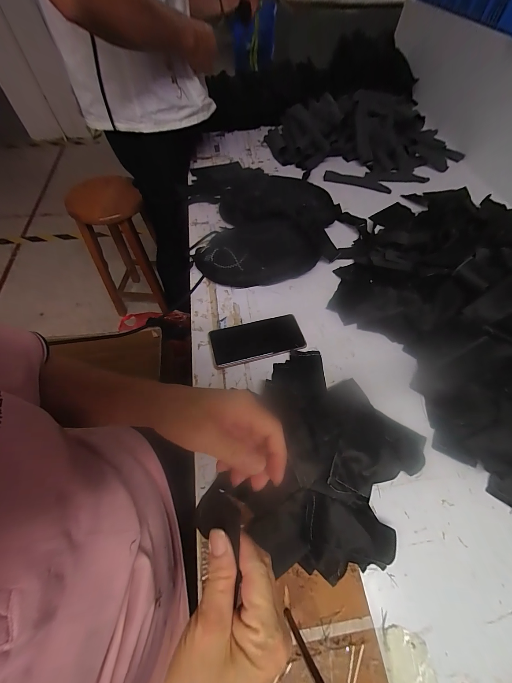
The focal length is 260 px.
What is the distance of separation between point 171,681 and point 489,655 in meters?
0.351

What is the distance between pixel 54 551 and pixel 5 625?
0.041m

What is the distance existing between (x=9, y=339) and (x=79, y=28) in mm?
574

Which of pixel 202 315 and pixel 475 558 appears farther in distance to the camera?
pixel 202 315

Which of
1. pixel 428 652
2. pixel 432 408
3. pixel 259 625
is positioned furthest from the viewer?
pixel 432 408

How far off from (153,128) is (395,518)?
92.5cm

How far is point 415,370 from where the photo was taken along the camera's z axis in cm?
44.9

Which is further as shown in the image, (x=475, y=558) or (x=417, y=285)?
(x=417, y=285)

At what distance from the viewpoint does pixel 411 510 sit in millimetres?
346

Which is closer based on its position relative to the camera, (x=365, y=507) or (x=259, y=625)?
(x=259, y=625)

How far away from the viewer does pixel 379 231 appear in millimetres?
653

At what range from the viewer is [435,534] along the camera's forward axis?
33.3 cm

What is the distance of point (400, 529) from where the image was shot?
33.5 centimetres

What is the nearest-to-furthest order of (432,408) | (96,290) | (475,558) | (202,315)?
(475,558)
(432,408)
(202,315)
(96,290)

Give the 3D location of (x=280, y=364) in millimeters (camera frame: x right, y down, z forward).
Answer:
(41, 39, 449)

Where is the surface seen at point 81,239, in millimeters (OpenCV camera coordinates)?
(-1247, -725, 1891)

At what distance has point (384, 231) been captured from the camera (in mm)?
645

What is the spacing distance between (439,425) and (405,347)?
5.43 inches

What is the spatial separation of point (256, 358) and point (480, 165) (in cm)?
104.4

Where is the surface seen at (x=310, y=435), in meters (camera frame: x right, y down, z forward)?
(0.074, 0.127, 0.359)

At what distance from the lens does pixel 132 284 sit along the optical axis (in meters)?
1.610

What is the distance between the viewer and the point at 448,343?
449 mm

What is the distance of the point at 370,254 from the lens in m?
0.587
